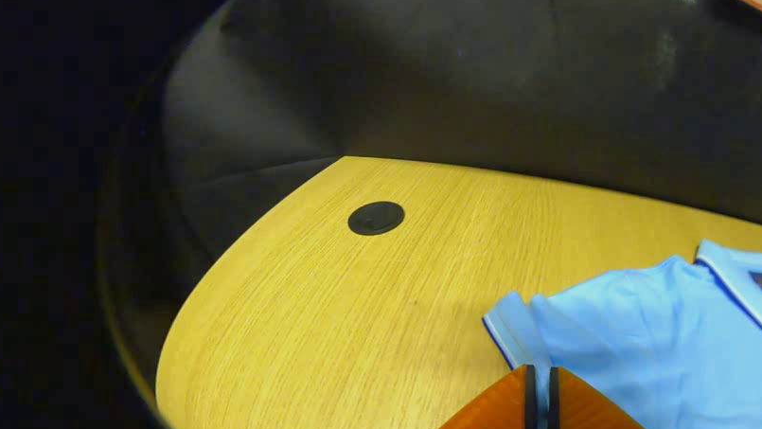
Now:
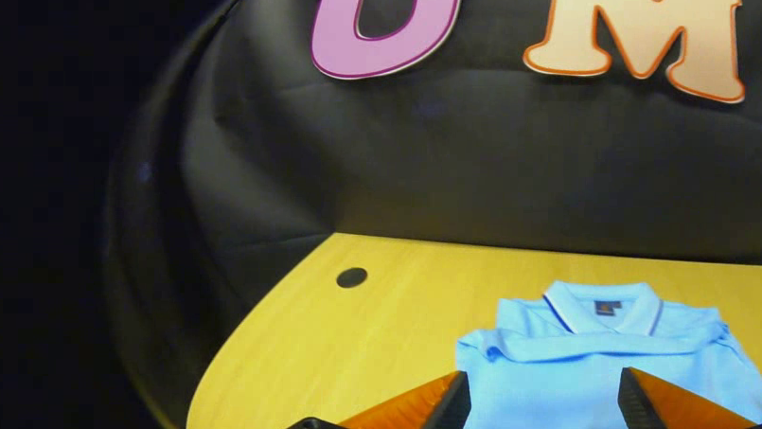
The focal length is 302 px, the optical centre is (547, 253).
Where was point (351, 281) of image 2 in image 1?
[378, 221]
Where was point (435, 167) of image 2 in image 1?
[550, 60]
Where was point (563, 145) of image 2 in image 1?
[727, 73]
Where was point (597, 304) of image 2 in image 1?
[752, 275]
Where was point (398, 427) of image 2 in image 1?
on the gripper
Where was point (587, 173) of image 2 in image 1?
[743, 114]
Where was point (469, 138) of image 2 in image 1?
[613, 32]
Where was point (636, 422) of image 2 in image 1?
on the gripper
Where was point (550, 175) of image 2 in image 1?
[704, 105]
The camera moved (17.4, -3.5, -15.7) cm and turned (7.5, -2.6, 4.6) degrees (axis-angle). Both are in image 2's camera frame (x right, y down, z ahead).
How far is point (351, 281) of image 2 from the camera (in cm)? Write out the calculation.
In image 1: (378, 221)
Lens distortion: too large to triangulate
Depth ≈ 39.3 cm
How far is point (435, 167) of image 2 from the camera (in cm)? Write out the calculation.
In image 1: (550, 60)
Lens distortion: too large to triangulate
Depth ≈ 43.7 cm
